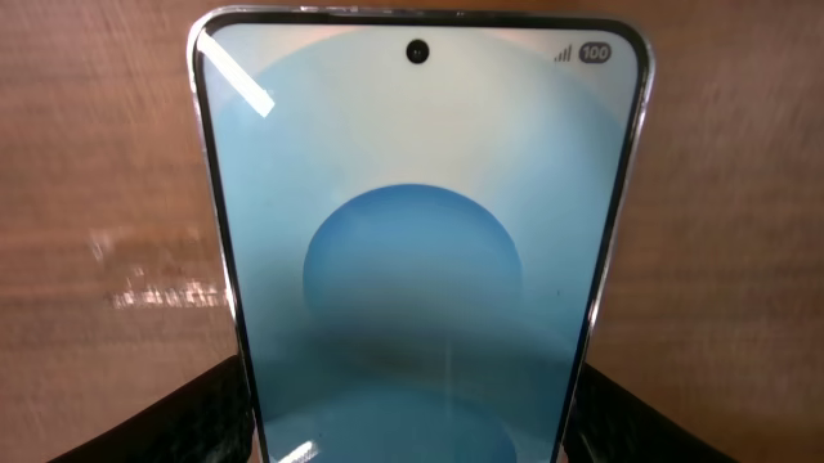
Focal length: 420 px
Tell me the end-effector-frame translation to the phone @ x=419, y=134. Give it in cm.
=> Right: 0.2 cm, then up: 5.6 cm, then back: 0.1 cm.
